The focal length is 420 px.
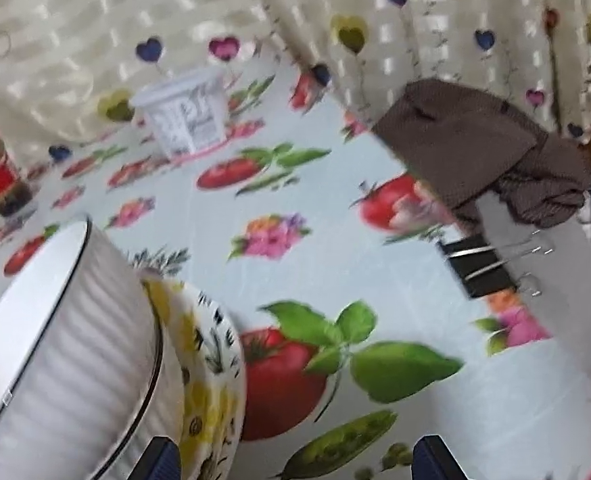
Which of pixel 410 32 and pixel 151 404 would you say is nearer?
pixel 151 404

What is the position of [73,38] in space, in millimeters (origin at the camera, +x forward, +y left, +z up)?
(573, 361, 361)

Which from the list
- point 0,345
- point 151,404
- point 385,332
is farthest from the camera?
point 385,332

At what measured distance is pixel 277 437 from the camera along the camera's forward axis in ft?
0.555

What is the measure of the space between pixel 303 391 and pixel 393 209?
0.515 feet

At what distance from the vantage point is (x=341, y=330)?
0.699ft

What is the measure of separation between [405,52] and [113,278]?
705 millimetres

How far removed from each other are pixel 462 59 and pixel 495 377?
755 mm

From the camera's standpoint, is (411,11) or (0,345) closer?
(0,345)

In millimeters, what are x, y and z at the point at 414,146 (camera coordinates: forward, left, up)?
(659, -192, 160)

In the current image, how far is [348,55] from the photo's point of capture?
68.4cm

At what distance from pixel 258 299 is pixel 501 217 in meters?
0.477

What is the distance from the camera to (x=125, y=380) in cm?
10.6

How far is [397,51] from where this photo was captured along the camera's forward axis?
672 mm

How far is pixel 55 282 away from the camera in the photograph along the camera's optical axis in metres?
0.155

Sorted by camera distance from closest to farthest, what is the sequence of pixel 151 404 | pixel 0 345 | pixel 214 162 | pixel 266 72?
pixel 151 404 < pixel 0 345 < pixel 214 162 < pixel 266 72

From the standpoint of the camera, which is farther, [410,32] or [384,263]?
[410,32]

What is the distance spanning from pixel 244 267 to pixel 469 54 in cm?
71.7

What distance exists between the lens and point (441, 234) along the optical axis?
26.0cm

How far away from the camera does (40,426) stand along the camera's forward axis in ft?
0.268

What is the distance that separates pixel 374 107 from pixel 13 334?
70.9 cm

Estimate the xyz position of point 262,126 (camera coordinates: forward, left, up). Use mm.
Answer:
(501, 40, 142)

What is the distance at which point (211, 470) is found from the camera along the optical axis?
114 millimetres
